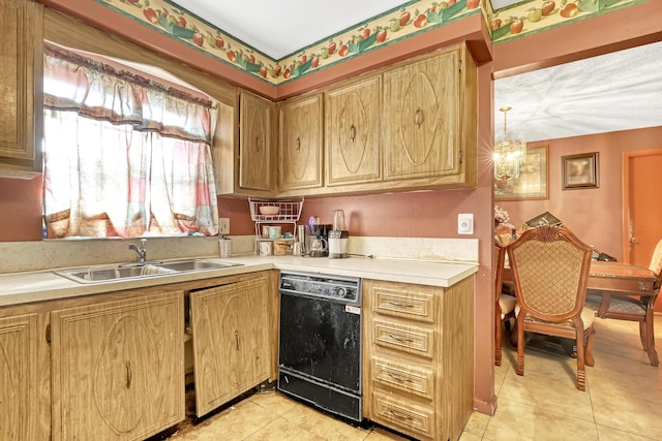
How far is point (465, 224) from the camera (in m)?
2.006
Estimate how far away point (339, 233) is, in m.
2.344
